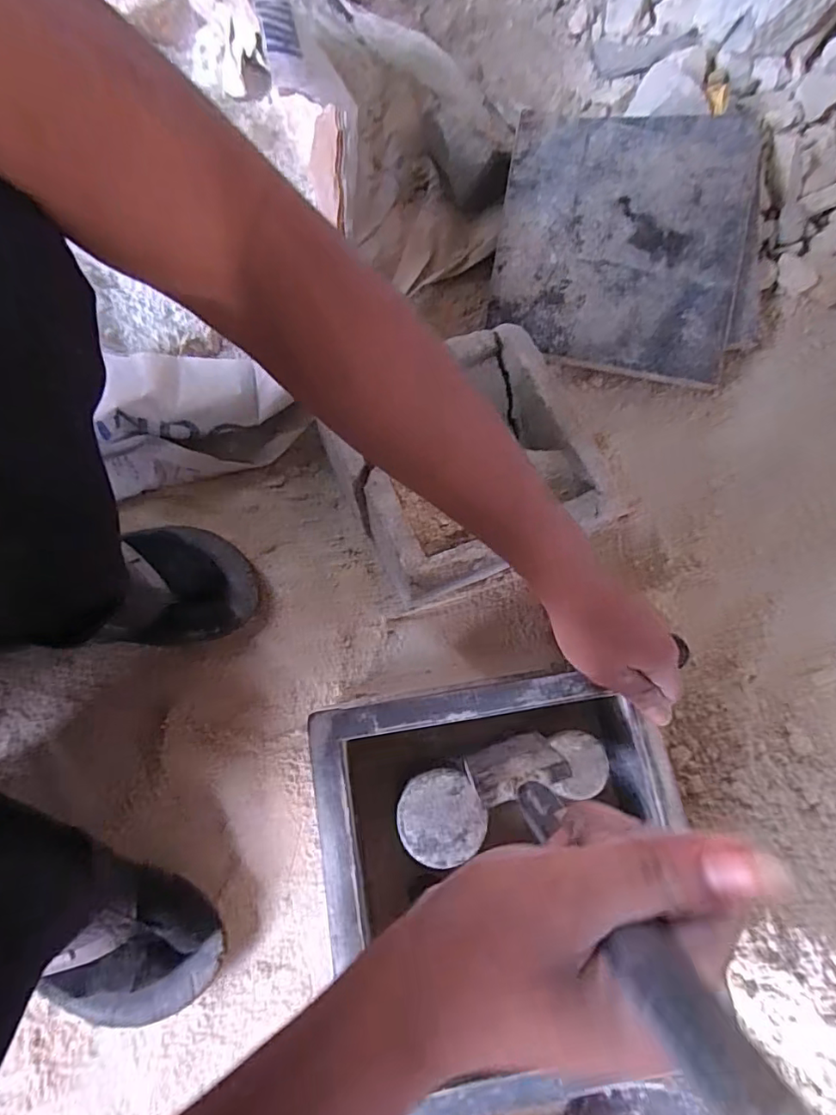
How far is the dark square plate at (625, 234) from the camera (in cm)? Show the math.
Endpoints: (660, 115), (662, 382)
Actual span: about 28.0 cm
Span in the image = sqrt((662 - 660)^2 + (382 - 115)^2) = 267 px
Focal length: about 540 px
Distance = focal length * actual span / span in the image = 540 * 28.0 / 267 = 56.6 cm
